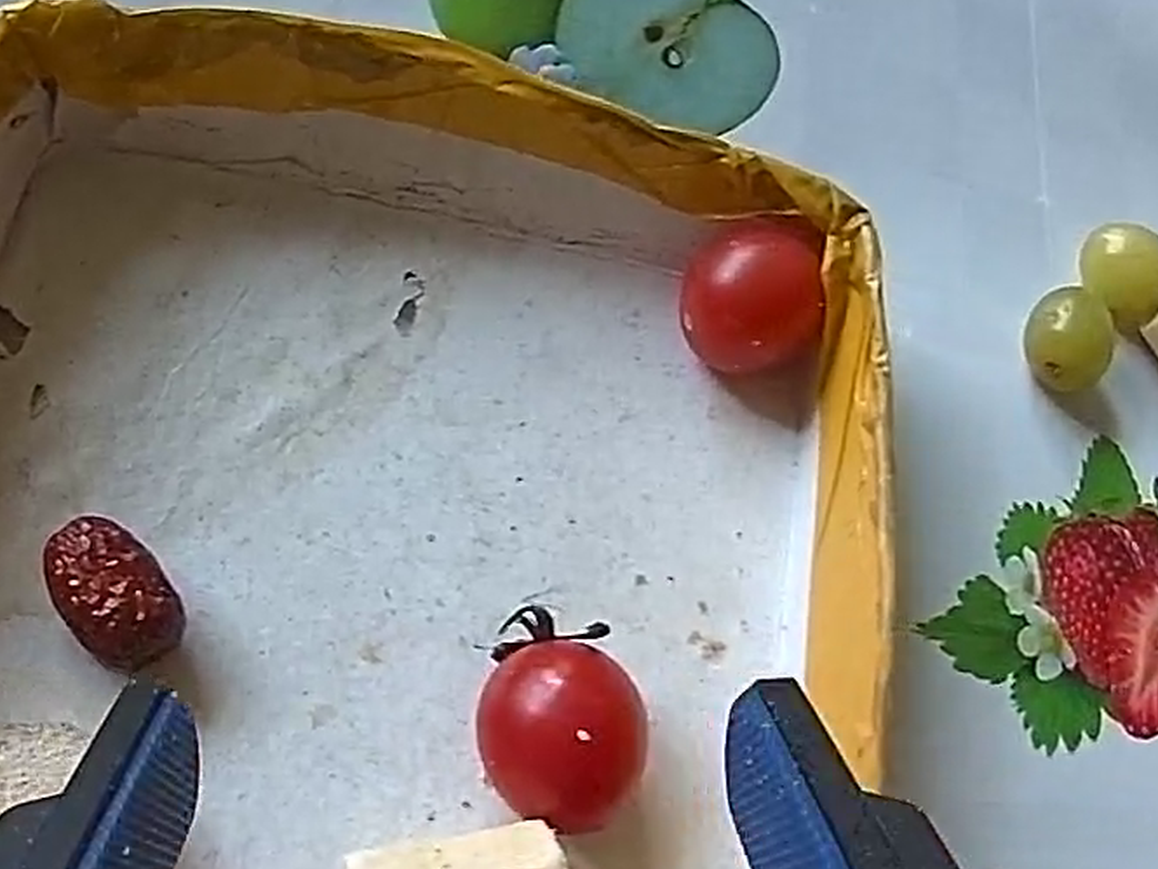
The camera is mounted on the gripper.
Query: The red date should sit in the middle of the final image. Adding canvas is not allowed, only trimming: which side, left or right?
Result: right
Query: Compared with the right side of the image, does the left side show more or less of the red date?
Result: more
